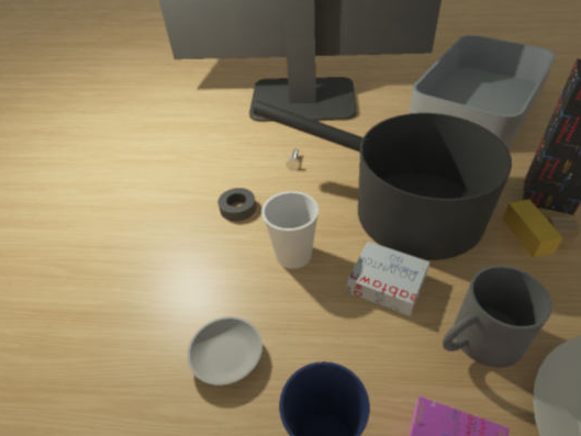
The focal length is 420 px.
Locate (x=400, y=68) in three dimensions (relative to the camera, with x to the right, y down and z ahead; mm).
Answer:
(259, -351, 1003)

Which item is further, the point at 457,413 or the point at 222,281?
the point at 222,281

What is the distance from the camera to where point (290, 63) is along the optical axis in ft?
2.73

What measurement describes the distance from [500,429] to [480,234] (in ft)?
0.88

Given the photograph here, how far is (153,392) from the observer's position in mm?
475

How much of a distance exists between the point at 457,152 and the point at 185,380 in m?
0.51

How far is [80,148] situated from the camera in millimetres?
832

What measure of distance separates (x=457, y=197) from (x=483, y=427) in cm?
36.6

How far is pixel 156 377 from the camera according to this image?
488mm

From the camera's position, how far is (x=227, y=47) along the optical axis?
0.85m

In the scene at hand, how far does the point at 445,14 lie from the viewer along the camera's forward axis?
122.7 cm

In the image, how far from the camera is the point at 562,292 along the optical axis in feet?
1.75

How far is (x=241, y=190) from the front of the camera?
0.69 metres

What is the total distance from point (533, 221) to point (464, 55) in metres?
0.54

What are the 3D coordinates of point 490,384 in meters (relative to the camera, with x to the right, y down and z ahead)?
(0.220, 0.184, 0.456)
